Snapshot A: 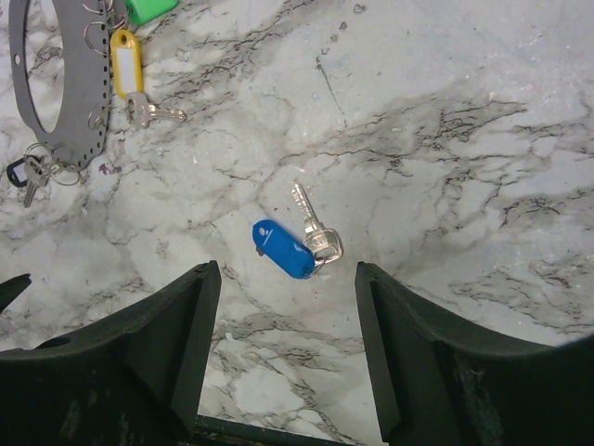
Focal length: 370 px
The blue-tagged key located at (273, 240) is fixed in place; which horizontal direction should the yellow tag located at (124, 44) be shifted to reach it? Right.
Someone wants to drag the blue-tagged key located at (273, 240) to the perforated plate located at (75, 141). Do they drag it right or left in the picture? Left.
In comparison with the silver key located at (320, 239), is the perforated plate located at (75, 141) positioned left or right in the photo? Left.
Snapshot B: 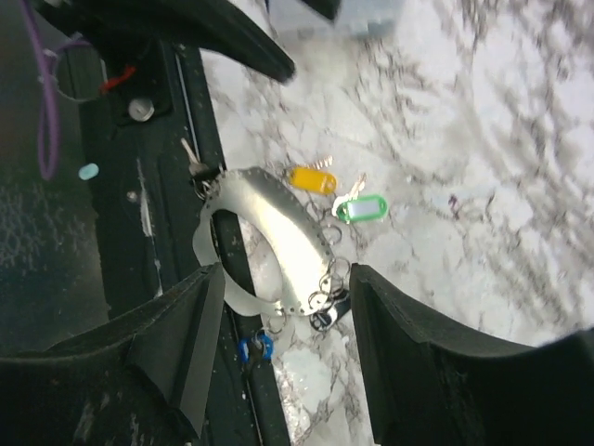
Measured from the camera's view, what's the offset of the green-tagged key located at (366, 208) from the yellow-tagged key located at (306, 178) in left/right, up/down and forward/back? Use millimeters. Right 58 millimetres / down 30 millimetres / back 9 millimetres.
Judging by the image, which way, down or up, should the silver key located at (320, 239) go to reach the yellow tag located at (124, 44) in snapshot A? Up.
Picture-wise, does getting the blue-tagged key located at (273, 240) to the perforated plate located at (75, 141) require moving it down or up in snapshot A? Up.
